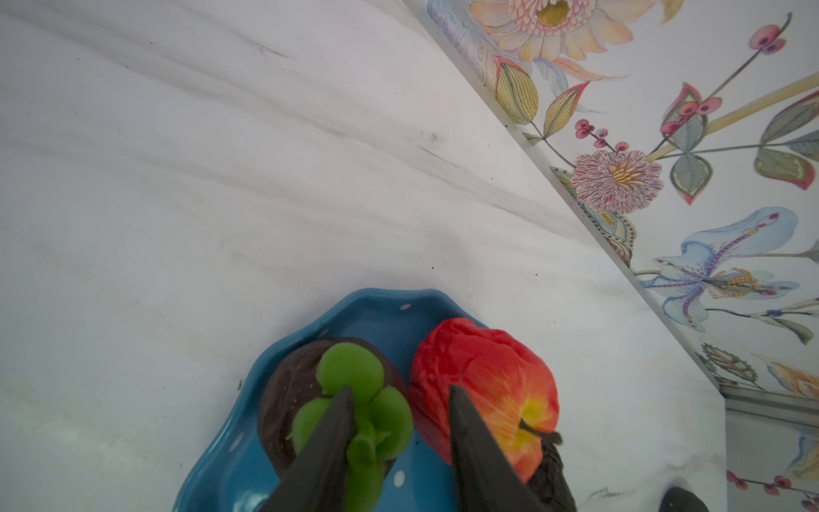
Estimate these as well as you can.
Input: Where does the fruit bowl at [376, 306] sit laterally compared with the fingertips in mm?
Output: left by 14
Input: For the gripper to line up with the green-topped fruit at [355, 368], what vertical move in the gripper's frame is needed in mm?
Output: up by 10
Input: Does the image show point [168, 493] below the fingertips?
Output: yes
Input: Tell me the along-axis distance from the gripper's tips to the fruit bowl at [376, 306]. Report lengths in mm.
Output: 65
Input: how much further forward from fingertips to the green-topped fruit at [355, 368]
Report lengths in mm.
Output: 6
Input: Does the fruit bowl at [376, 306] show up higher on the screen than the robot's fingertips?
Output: yes
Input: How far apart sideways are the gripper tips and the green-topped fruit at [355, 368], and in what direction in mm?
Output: left by 16
